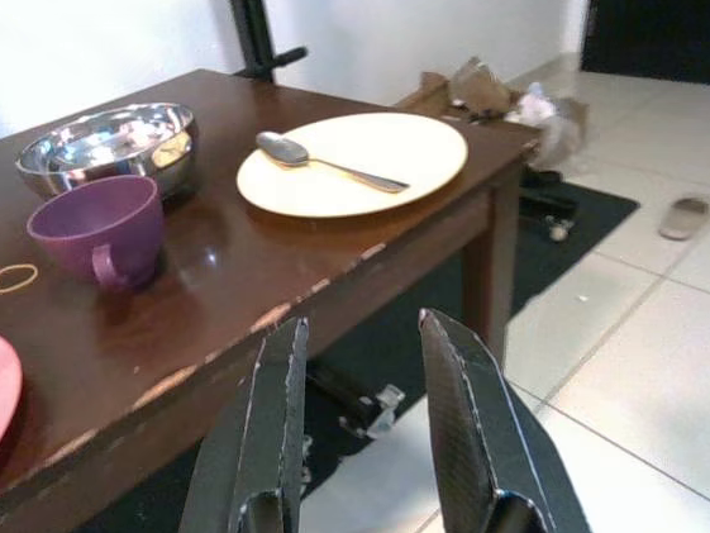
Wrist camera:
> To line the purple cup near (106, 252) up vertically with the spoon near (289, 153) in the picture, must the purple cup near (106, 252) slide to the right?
yes
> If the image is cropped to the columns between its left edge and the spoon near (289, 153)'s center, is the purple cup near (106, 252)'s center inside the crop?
yes
